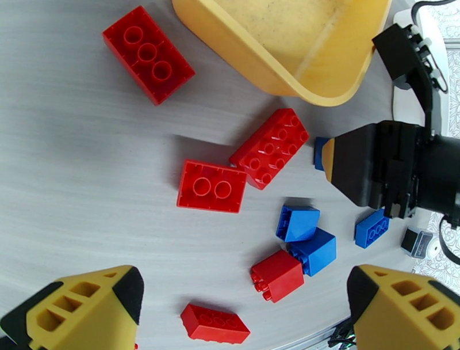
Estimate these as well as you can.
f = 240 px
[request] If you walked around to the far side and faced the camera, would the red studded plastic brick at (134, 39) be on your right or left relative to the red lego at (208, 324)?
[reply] Right
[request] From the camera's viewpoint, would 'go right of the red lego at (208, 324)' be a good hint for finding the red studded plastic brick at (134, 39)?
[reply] No
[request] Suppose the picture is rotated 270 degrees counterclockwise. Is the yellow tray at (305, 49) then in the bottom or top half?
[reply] Bottom
